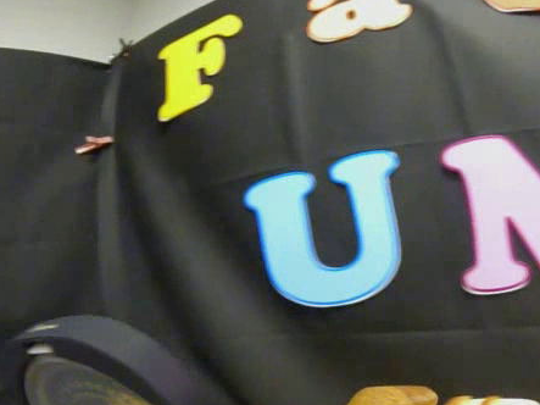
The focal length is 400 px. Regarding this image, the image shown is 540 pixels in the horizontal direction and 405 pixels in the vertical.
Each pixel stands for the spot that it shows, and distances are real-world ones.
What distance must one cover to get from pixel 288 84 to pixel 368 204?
37.8 centimetres

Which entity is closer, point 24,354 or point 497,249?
point 24,354

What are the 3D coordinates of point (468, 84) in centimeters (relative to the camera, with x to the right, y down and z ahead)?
(36.1, -28.4, 66.6)

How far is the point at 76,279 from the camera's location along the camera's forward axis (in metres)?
0.943

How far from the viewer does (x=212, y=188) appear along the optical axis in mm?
904

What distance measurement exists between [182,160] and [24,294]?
23.82 inches

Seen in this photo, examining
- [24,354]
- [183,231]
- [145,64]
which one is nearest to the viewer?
[24,354]

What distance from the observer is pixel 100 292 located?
3.035 ft

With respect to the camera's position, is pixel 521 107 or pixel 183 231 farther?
pixel 183 231

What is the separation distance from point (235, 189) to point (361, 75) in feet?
1.280

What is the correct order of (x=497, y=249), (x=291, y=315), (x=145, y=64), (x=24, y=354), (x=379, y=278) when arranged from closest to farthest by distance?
(x=24, y=354), (x=497, y=249), (x=379, y=278), (x=291, y=315), (x=145, y=64)

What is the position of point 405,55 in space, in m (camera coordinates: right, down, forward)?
(0.259, -0.371, 0.749)

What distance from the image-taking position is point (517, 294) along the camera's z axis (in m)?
0.543

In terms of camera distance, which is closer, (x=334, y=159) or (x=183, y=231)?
(x=334, y=159)

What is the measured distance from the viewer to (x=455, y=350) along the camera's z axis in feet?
1.893

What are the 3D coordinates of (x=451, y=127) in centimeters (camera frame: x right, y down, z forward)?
(32.5, -17.6, 66.8)

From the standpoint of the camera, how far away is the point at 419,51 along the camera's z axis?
0.733 metres

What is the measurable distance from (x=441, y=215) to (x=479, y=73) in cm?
34.2

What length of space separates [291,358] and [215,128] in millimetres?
642

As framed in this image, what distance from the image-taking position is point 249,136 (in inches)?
35.65

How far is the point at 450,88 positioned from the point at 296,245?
0.469m

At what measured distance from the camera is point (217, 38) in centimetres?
102.5

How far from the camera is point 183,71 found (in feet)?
3.468
